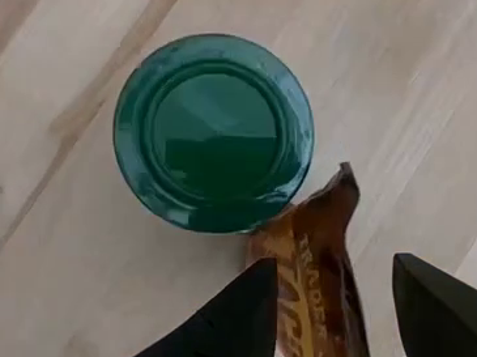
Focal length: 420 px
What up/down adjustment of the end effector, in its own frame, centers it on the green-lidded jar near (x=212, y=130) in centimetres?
up 3.7 centimetres
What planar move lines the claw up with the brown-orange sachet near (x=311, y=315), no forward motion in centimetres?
left 0.5 centimetres; down 1.2 centimetres
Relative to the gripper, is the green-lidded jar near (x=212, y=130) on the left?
yes
